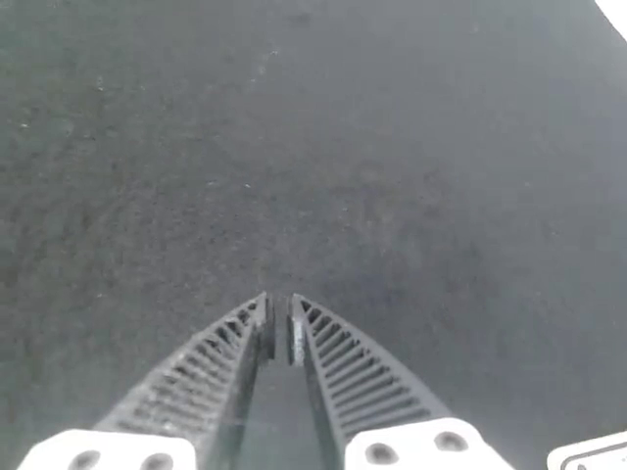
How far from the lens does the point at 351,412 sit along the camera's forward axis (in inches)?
3.47

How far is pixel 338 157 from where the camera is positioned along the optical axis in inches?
10.27

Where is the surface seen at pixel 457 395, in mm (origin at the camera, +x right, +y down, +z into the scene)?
(73, 79, 215)

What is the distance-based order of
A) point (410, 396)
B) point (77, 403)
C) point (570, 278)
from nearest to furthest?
point (410, 396) < point (77, 403) < point (570, 278)

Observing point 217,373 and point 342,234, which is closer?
point 217,373

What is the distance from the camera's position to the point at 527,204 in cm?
27.3

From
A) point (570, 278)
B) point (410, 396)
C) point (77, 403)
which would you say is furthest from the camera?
point (570, 278)

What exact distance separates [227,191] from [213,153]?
0.03m

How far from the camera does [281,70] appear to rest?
28.1 centimetres

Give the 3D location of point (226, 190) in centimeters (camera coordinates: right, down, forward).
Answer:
(-4.2, -2.2, 23.9)

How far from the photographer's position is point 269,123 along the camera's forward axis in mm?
262

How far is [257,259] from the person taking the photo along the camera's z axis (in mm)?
226

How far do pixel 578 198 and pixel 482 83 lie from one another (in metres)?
0.10

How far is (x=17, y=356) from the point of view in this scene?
18.8 centimetres

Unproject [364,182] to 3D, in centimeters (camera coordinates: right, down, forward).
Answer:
(3.4, -2.8, 25.7)

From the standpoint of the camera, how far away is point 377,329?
0.727ft

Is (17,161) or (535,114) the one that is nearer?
(17,161)

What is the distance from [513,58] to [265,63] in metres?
0.18

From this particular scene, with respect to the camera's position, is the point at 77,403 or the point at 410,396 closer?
the point at 410,396

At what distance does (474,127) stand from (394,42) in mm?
82

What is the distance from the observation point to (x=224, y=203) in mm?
235

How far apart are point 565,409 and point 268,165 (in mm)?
197

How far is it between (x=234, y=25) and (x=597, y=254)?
26.5 centimetres
